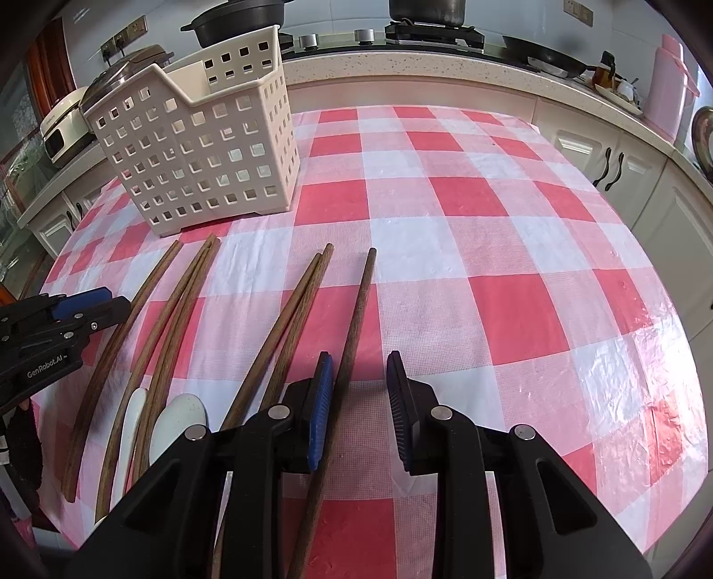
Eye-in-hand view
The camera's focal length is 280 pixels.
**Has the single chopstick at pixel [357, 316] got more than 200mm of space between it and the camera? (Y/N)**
N

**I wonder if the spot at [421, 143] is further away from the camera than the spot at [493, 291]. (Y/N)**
Y

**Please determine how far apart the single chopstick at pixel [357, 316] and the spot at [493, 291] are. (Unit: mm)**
Approx. 83mm

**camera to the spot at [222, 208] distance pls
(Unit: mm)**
Approx. 196mm

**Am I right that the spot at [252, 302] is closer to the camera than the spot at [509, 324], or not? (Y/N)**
N

